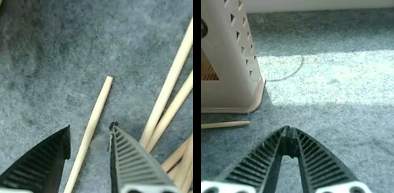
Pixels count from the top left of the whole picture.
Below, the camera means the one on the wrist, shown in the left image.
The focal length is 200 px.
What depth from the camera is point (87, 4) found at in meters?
0.120

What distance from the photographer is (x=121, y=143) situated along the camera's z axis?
112mm

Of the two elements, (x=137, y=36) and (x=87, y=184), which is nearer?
(x=137, y=36)

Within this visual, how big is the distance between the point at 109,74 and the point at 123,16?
3.5 cm

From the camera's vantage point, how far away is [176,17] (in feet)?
0.391

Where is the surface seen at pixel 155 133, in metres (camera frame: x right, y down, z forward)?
(0.039, 0.024, 0.137)

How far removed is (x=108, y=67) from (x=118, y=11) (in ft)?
0.107

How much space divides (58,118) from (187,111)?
0.282 feet

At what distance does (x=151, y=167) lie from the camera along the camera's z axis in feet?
0.299

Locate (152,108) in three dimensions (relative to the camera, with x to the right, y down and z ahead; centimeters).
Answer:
(3.7, 0.8, 13.5)

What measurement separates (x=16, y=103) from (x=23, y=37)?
0.046m

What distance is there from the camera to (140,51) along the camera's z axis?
0.125 meters

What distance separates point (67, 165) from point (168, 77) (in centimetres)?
9.5

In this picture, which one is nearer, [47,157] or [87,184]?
[47,157]

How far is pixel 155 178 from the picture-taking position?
0.085m

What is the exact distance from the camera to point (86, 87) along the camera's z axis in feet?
0.441

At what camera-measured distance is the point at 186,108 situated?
5.28 inches

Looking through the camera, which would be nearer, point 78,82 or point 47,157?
point 47,157

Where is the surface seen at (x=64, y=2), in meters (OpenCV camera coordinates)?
(-0.019, -0.056, 0.120)

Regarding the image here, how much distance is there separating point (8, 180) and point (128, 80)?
8.8 cm

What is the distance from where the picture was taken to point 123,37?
0.124 metres

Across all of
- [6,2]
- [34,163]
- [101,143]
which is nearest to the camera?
[34,163]

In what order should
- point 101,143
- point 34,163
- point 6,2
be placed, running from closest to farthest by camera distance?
point 34,163 → point 6,2 → point 101,143
